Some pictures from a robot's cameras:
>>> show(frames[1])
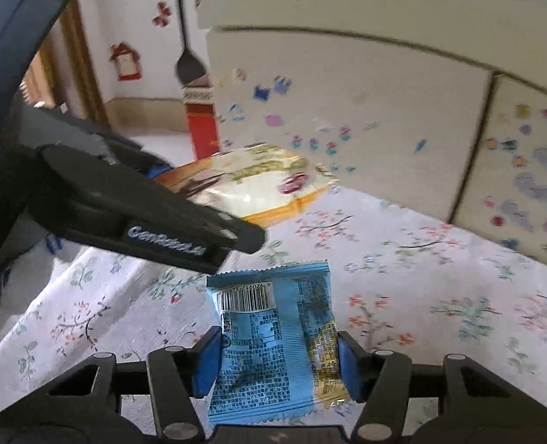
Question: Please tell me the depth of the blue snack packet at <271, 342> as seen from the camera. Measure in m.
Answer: About 0.126 m.

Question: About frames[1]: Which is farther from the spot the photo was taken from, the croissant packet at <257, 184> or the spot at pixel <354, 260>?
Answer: The spot at pixel <354, 260>.

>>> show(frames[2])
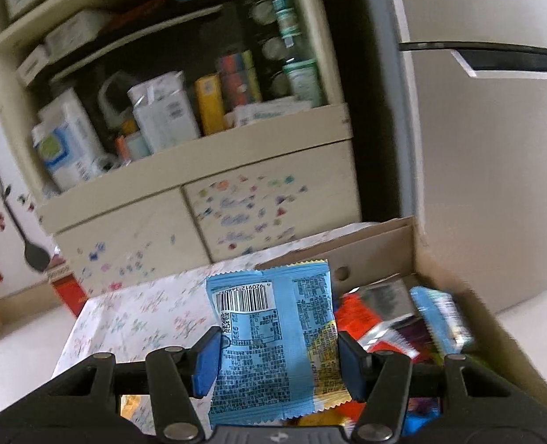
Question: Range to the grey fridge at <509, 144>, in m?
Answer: About 0.402 m.

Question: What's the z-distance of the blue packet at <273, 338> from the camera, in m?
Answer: About 0.127 m.

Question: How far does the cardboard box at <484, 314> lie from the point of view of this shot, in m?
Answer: About 0.236 m.

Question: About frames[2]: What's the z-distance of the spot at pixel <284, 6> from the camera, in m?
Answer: About 0.434 m.

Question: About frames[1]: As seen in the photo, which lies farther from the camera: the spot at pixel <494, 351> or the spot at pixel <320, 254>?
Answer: The spot at pixel <320, 254>.

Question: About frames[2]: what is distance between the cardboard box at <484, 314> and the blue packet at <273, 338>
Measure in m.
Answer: About 0.217 m.

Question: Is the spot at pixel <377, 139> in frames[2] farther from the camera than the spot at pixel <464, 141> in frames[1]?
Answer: Yes.

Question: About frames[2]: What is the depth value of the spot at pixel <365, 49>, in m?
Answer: About 0.479 m.

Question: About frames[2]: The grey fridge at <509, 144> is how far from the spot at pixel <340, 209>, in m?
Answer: About 0.306 m.

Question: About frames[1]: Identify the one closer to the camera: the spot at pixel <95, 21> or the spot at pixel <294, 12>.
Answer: The spot at pixel <294, 12>.

